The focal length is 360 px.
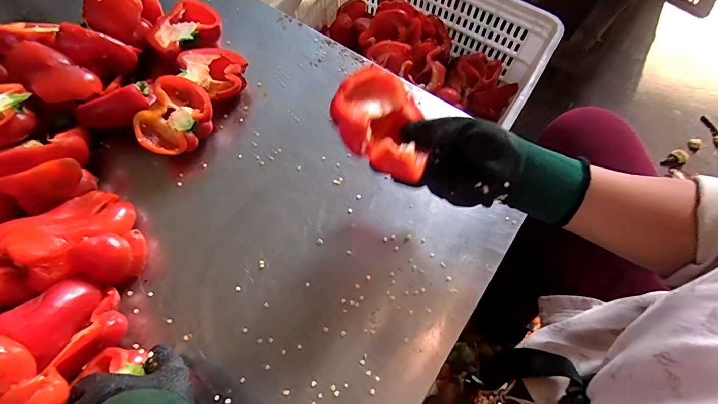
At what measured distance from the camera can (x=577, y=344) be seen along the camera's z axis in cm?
36.1

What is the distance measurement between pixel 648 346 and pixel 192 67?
54.7cm

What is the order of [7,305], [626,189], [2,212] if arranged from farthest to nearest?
[2,212], [7,305], [626,189]

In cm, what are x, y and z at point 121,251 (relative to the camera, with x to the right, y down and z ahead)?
(-25.4, 5.3, 38.7)

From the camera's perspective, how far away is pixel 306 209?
17.68 inches

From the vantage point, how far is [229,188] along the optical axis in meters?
0.457

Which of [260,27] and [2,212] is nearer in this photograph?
[2,212]

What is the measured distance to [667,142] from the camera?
93.3 cm

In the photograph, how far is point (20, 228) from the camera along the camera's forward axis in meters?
0.369

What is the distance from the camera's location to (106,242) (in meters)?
0.378

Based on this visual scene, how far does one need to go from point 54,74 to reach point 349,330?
0.462 meters

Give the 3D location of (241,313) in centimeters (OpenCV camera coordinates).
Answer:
(-13.0, 12.5, 40.4)

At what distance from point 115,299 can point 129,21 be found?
37.1 cm

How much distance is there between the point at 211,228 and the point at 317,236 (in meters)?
0.127

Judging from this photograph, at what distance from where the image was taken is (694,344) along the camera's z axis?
214 millimetres

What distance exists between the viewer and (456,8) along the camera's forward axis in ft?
2.613

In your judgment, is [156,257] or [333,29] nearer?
[156,257]

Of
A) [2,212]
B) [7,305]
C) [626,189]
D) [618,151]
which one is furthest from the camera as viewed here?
[618,151]

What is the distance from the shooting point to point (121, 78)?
1.623 ft

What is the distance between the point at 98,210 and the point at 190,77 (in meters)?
0.197

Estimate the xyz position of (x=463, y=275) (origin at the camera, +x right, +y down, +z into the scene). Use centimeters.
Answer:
(12.2, 8.5, 42.3)

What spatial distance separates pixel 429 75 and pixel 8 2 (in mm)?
736

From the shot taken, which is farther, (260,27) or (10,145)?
(260,27)
